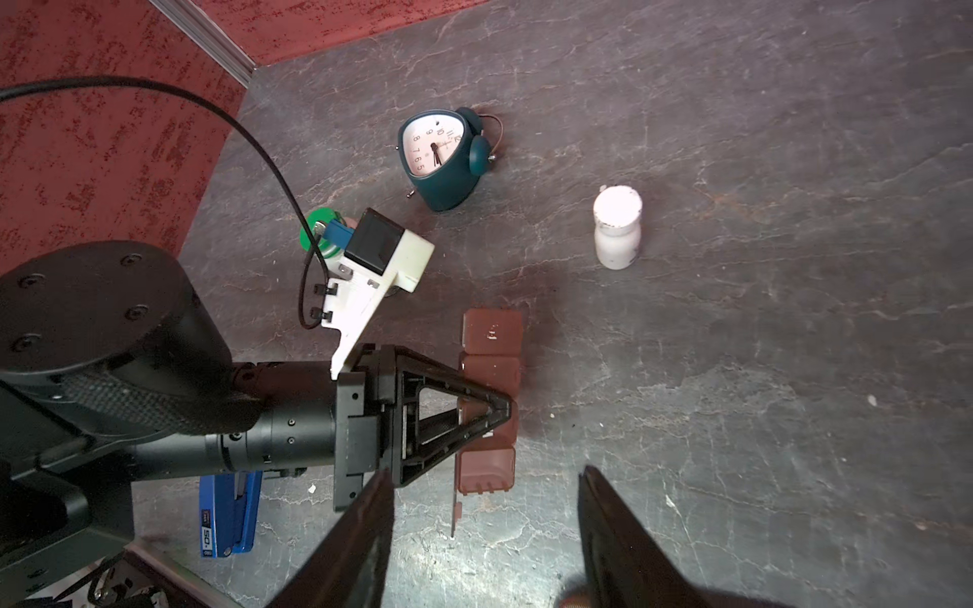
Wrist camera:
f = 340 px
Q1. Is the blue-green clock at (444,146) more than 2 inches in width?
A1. yes

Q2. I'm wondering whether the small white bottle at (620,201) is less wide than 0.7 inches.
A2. no

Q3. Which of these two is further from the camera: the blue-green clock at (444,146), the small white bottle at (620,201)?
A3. It would be the blue-green clock.

